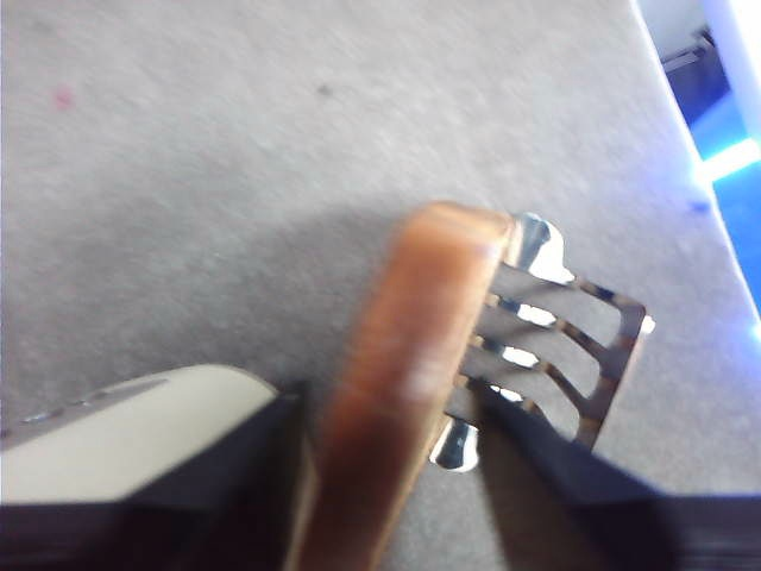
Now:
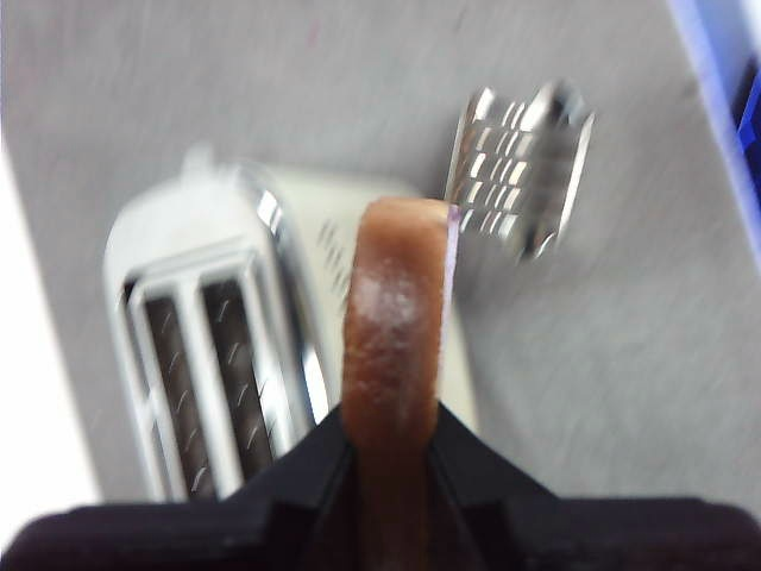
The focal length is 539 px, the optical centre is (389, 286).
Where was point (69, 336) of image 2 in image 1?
out of view
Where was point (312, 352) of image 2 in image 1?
out of view
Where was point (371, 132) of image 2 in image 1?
[182, 270]
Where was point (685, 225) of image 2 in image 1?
[700, 414]
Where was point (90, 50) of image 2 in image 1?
out of view
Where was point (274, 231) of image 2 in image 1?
out of view
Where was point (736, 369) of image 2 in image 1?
out of view
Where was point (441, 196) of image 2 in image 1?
[316, 373]
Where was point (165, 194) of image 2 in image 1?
out of view
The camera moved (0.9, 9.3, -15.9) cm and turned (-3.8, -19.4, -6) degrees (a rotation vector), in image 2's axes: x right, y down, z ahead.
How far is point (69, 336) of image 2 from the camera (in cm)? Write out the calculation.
In image 1: out of view, so can't triangulate
Depth ≈ 70.1 cm
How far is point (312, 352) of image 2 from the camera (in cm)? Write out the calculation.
In image 1: out of view, so can't triangulate
Depth ≈ 26.1 cm
